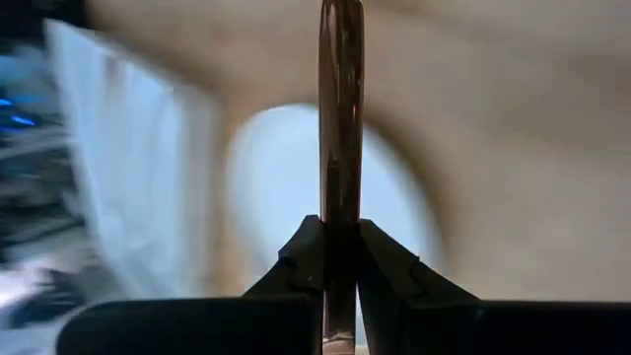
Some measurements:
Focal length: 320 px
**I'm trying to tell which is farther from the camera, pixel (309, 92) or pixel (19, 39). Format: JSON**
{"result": "pixel (19, 39)"}

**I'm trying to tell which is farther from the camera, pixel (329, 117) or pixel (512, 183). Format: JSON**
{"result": "pixel (512, 183)"}

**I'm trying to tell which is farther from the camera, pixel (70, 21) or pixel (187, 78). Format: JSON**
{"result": "pixel (70, 21)"}

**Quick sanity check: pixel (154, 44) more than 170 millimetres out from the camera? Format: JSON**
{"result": true}

